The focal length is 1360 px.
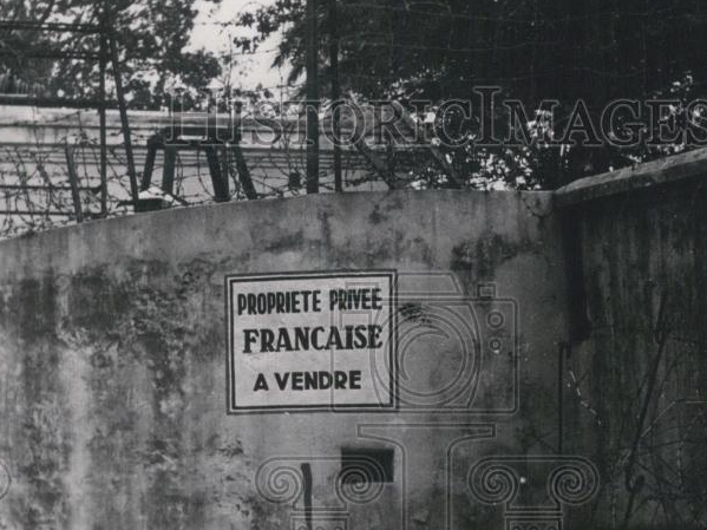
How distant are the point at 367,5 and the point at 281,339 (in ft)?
10.5

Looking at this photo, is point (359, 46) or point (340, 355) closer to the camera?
point (340, 355)

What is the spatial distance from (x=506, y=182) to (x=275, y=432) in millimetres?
2731

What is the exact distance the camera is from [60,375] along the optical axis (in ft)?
29.8

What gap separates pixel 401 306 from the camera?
848cm

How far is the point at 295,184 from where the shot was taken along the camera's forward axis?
8.98 metres

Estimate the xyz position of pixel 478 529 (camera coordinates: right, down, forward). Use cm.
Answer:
(78, 164, 840)

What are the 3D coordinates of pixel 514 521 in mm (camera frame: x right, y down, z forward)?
(999, 1596, 8420)

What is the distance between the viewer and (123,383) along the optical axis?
8.81m

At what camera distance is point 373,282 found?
8491 millimetres

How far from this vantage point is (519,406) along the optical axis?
8.49 metres

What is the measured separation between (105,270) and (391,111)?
2321 mm

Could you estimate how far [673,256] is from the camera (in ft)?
25.7

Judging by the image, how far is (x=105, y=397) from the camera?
8864 mm

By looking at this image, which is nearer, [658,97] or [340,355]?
[340,355]

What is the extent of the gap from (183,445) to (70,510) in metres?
0.97

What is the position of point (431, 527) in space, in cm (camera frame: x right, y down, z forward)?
(48, 162, 838)

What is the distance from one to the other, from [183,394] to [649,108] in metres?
4.08

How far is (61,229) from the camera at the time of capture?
9072 mm

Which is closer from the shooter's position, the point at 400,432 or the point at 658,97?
the point at 400,432

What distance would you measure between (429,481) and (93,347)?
235 centimetres
